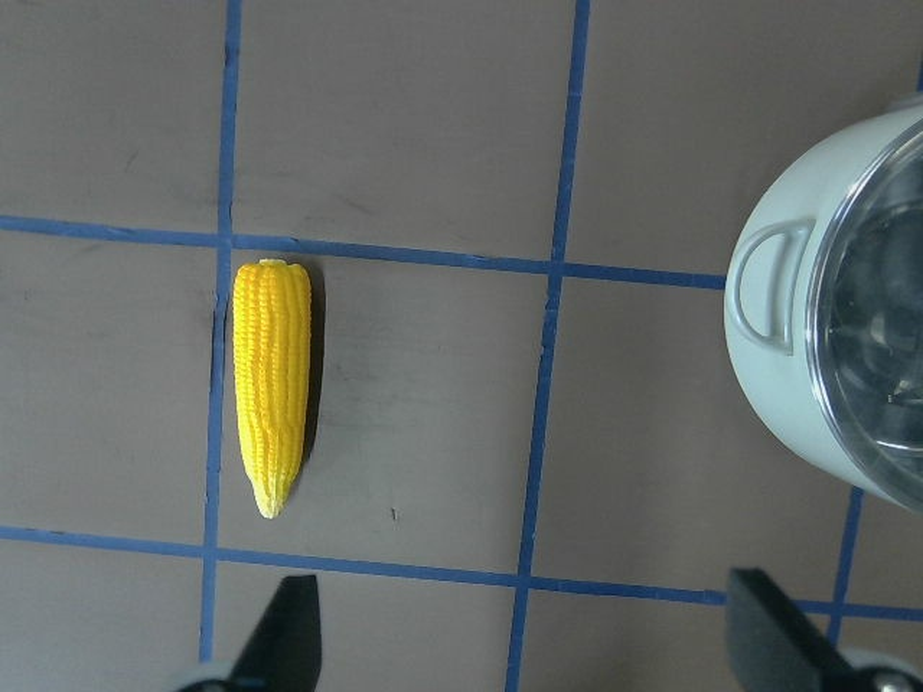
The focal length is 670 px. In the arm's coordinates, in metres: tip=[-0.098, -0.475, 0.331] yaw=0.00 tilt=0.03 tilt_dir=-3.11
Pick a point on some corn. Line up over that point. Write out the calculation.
Corn: at (270, 289)
Where the gripper would land: (494, 378)
Error right in the image ~ -0.149 m
Error up in the image ~ 0.068 m
Image right, in the arm's axes = (cos(yaw), sin(yaw)) = (cos(0.00), sin(0.00)) = (1.000, 0.000)
Image up, in the arm's axes = (-sin(yaw), cos(yaw)) = (0.000, 1.000)
Move = error right * image right + error up * image up = -0.149 * (1.000, 0.000) + 0.068 * (0.000, 1.000) = (-0.149, 0.068) m
New position = tip + move = (-0.098, -0.475) + (-0.149, 0.068) = (-0.247, -0.407) m
Distance to move = sqrt((-0.149)**2 + 0.068**2) = 0.164 m
Lined up before the move (within 0.02 m)? 0.164 >= 0.02, so no
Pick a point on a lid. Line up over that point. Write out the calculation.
Lid: at (867, 280)
Where the gripper would land: (494, 378)
Error right in the image ~ 0.238 m
Error up in the image ~ 0.069 m
Image right, in the arm's axes = (cos(yaw), sin(yaw)) = (cos(0.00), sin(0.00)) = (1.000, 0.000)
Image up, in the arm's axes = (-sin(yaw), cos(yaw)) = (0.000, 1.000)
Move = error right * image right + error up * image up = 0.238 * (1.000, 0.000) + 0.069 * (0.000, 1.000) = (0.238, 0.069) m
New position = tip + move = (-0.098, -0.475) + (0.238, 0.069) = (0.140, -0.406) m
Distance to move = sqrt(0.238**2 + 0.069**2) = 0.248 m
Lined up before the move (within 0.02 m)? 0.248 >= 0.02, so no
